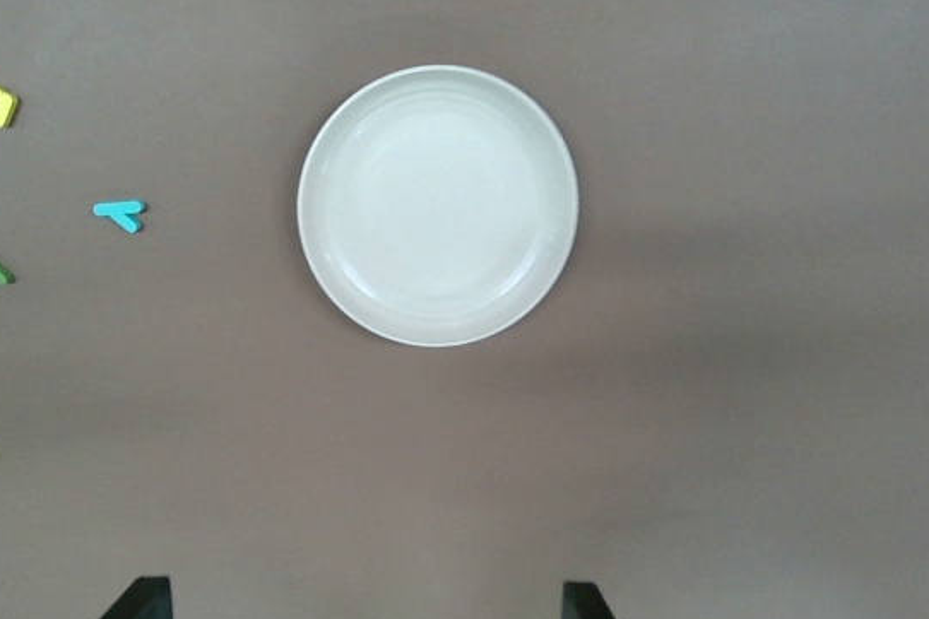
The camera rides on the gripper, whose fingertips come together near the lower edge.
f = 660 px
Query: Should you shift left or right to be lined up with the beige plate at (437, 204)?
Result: Right.
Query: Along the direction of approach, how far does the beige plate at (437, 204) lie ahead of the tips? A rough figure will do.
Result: 0.34 metres.
